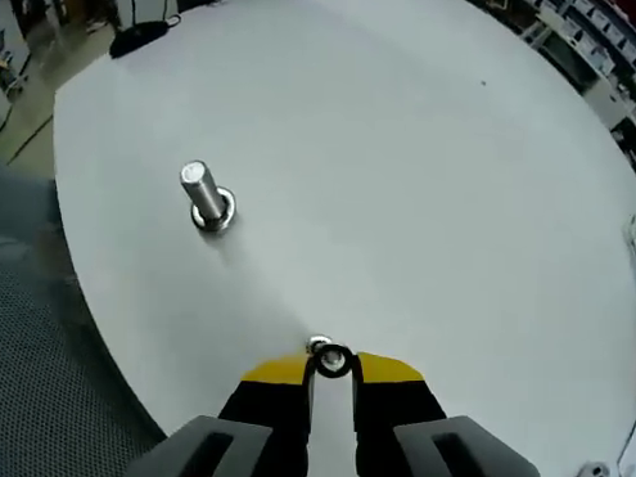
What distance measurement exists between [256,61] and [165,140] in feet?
0.51

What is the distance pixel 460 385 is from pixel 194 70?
0.45 metres

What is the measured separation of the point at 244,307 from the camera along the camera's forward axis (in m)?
0.19

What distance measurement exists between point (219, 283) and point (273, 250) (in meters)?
0.05

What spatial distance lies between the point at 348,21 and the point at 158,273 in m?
0.47

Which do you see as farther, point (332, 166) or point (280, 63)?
point (280, 63)

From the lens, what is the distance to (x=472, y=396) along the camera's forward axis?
17.6 centimetres

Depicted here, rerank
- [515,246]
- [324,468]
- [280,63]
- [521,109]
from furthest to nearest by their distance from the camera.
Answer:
[521,109] > [280,63] > [515,246] > [324,468]

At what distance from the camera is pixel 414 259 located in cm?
21.4

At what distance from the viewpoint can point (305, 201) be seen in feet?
0.73

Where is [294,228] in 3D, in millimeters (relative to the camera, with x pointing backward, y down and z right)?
(-212, -8, -18)

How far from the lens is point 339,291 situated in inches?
7.83

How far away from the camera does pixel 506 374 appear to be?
18.4 cm

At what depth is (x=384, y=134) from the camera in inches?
10.15

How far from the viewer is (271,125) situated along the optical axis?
0.811ft

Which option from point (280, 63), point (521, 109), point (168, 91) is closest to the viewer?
point (168, 91)

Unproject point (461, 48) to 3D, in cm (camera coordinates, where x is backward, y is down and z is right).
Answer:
(-37.9, -37.1, 27.9)

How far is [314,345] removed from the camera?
0.18 m

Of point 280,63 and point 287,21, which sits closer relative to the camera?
point 280,63

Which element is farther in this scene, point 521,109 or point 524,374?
point 521,109

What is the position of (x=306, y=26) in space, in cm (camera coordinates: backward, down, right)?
(-33.2, -33.2, -2.0)

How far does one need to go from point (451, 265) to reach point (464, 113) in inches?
8.49

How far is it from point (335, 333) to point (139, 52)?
49.1 cm
